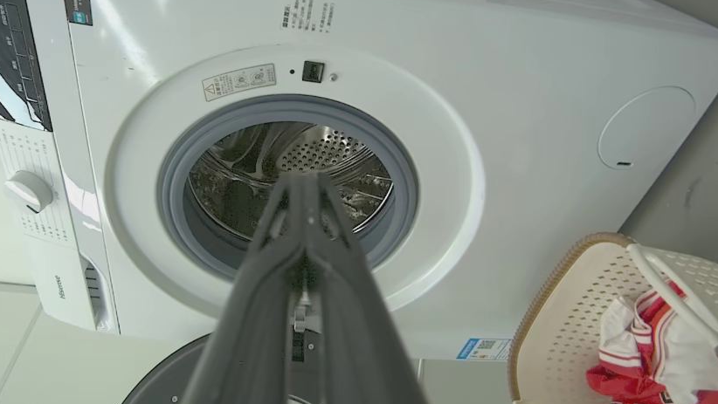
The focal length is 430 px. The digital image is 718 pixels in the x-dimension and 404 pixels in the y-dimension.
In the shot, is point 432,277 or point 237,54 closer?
point 237,54

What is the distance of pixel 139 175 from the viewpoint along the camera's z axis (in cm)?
50.3

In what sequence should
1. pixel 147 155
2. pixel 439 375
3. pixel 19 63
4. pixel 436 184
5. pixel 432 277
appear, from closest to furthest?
pixel 19 63 < pixel 147 155 < pixel 436 184 < pixel 432 277 < pixel 439 375

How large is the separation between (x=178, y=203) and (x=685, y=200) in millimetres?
647

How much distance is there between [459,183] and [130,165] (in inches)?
16.21

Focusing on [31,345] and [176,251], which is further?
[31,345]

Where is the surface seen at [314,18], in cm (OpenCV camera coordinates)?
(-4.1, -17.3, 39.2)

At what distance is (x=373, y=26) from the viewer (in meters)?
0.406

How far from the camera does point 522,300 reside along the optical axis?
73.3 cm

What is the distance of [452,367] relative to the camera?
3.897 ft

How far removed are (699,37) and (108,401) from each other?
151.8cm

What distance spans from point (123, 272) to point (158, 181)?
0.179 meters

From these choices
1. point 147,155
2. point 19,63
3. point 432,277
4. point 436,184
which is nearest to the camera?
point 19,63

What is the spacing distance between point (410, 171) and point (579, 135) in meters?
0.195

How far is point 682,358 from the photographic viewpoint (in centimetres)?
51.9

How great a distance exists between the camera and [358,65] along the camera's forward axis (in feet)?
1.476

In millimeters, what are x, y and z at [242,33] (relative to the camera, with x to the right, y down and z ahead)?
(-111, -161, 390)

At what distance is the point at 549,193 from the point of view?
1.914ft

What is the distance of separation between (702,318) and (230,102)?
48.3 cm

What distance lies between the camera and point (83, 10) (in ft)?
1.177

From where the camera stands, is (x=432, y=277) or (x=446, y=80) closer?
(x=446, y=80)

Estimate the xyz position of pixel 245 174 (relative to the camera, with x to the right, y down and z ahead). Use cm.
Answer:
(-26.4, -6.3, 98.0)

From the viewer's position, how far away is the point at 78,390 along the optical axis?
123.0 centimetres
